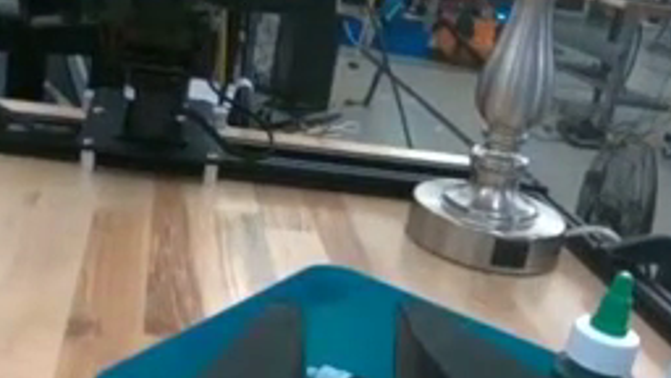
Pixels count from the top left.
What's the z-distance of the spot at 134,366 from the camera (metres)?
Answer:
0.325 m
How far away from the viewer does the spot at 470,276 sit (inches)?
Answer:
25.9 in
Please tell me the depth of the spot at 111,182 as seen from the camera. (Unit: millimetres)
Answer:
702 mm
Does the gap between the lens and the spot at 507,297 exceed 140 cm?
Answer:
No
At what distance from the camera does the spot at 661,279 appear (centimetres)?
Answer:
70.1 cm
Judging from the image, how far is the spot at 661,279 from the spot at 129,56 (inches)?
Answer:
18.7 in
